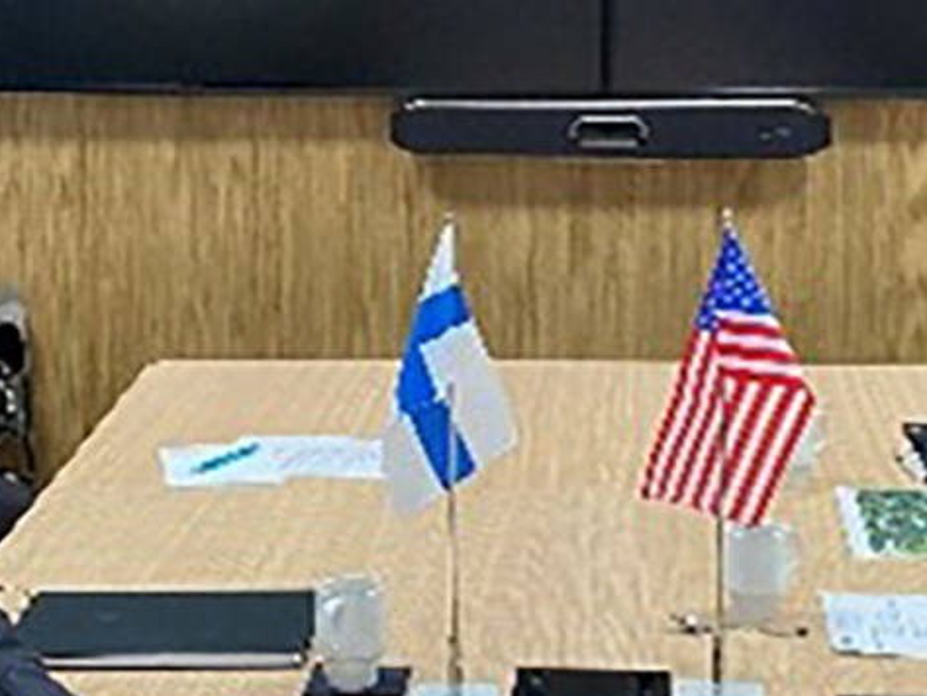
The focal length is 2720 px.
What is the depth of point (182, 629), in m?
2.824
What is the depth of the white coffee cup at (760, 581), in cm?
291.6
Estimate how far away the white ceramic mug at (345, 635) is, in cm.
265.8
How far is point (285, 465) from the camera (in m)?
3.566
